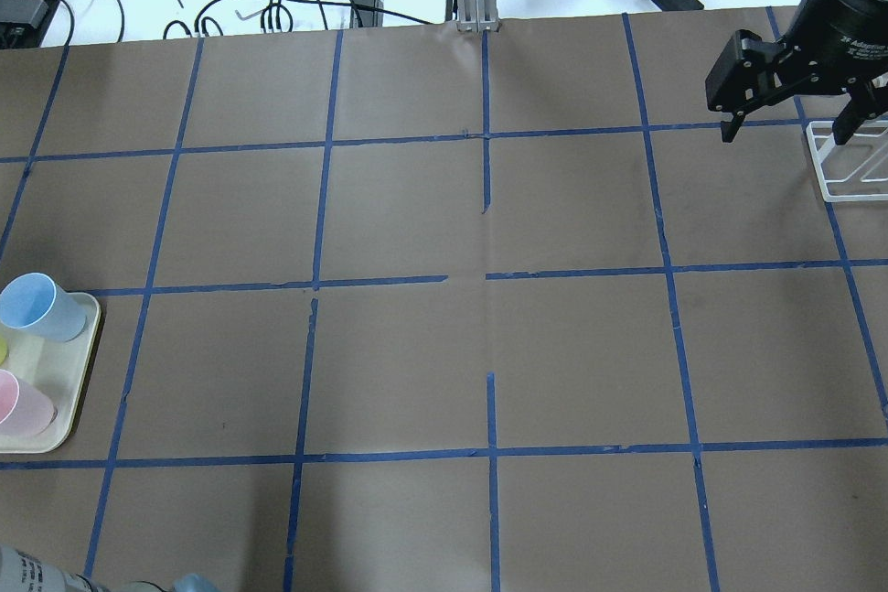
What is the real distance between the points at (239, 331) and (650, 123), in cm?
67.7
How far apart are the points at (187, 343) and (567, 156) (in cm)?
60.2
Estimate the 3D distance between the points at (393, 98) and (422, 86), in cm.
5.0
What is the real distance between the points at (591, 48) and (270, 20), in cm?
59.0
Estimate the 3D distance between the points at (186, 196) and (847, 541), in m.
0.988
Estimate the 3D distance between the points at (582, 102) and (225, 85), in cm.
58.3
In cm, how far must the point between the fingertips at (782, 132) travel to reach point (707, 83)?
9.7
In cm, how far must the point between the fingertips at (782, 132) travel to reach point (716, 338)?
35.8
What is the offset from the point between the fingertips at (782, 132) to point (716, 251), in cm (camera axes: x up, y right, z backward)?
-8.1, 7.4, -34.2
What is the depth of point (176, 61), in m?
1.086
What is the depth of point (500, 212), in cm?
92.5
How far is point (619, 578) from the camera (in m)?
0.717
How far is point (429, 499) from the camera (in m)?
0.767
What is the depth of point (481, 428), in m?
0.797
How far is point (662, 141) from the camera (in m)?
0.956
